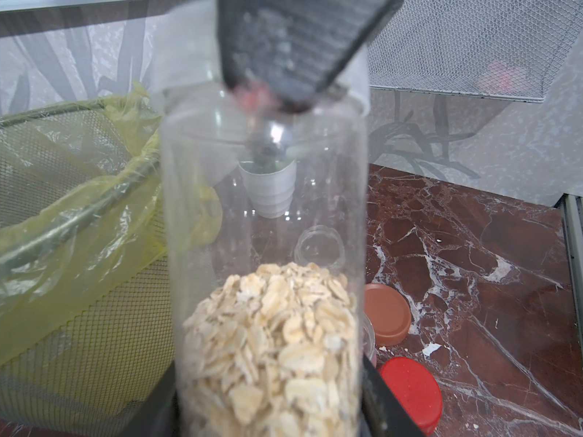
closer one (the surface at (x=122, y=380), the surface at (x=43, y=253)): the surface at (x=43, y=253)
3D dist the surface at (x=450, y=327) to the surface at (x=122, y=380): 39.9 centimeters
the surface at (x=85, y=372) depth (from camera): 17.2 centimeters
